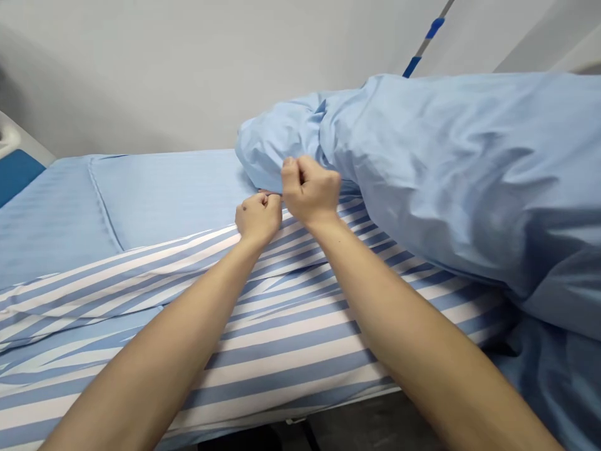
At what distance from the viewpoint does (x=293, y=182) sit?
0.22m

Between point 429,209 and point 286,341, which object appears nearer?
point 286,341

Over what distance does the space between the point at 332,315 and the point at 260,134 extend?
1.452 ft

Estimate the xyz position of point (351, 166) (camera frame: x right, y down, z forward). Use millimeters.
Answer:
(70, -114, 310)

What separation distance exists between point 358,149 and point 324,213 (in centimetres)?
13.5

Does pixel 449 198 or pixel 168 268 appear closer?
pixel 449 198

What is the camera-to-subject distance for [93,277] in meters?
0.22

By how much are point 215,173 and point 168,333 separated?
1.877 feet

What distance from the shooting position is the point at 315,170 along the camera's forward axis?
21.6cm

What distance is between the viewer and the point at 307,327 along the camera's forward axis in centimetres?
22.5

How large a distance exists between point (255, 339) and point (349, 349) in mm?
98

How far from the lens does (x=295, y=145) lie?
375mm

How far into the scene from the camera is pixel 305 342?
21.3 centimetres

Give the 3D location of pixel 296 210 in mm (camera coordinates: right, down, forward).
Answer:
(-6, -23, 230)

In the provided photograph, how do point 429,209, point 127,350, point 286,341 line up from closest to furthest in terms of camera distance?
point 127,350 < point 286,341 < point 429,209

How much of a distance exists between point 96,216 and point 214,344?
0.48m

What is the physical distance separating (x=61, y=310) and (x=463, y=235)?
20.30 inches

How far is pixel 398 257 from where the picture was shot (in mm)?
349

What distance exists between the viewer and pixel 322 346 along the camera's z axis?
212mm

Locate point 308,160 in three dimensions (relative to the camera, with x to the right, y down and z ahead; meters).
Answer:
(0.007, -0.095, 0.223)

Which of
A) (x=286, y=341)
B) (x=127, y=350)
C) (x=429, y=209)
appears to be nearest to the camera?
(x=127, y=350)

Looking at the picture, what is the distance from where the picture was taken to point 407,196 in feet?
0.82
